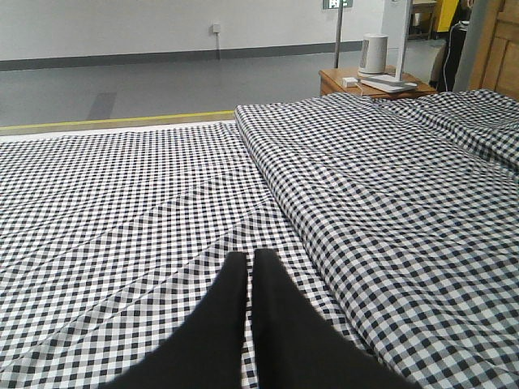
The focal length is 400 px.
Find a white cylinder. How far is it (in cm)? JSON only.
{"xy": [374, 54], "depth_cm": 194.4}
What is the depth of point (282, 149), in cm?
107.7
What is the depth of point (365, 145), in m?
1.070
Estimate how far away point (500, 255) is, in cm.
63.7
